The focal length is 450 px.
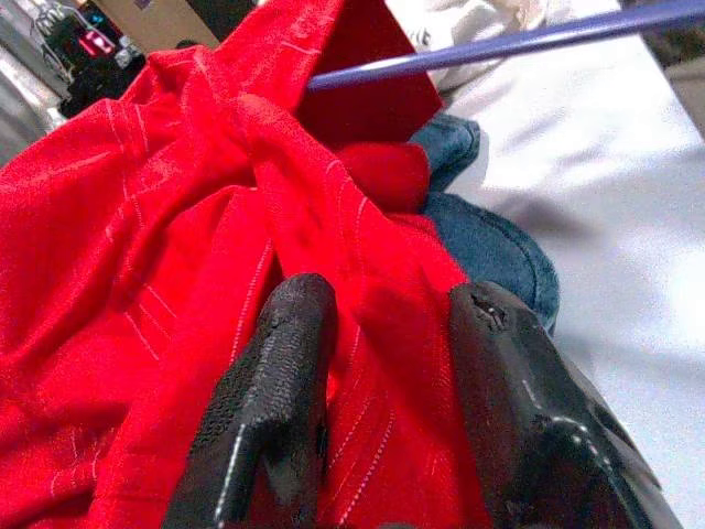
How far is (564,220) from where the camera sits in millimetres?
202

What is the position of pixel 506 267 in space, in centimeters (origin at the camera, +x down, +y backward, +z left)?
(0.0, -19.3, -6.5)

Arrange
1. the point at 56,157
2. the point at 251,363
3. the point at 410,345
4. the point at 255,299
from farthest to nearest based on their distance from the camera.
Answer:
1. the point at 56,157
2. the point at 255,299
3. the point at 410,345
4. the point at 251,363

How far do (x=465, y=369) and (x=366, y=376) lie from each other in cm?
2.1

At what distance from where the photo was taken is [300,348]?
7.0 centimetres

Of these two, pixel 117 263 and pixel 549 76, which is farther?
pixel 549 76

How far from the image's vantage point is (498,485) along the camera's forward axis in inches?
2.64

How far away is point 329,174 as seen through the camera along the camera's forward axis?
11.4 centimetres

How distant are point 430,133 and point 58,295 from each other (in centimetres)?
22.2

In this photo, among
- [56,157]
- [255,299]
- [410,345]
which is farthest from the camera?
[56,157]

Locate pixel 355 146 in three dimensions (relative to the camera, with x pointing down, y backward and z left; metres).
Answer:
(-0.063, -0.232, 0.001)

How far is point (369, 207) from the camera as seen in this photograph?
10.3 cm

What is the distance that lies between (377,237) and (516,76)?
0.274 metres

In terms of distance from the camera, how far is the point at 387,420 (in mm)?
93

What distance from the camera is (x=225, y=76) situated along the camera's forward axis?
220 millimetres

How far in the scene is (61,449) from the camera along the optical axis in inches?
5.25

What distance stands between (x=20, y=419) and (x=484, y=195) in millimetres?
224

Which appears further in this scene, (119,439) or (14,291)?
(14,291)

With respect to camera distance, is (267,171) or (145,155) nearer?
(267,171)

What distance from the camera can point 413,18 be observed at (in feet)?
1.103

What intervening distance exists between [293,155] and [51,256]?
0.114 metres

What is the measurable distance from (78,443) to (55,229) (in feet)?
0.294

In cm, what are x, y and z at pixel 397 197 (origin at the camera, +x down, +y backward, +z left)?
(-3.6, -22.8, -2.1)
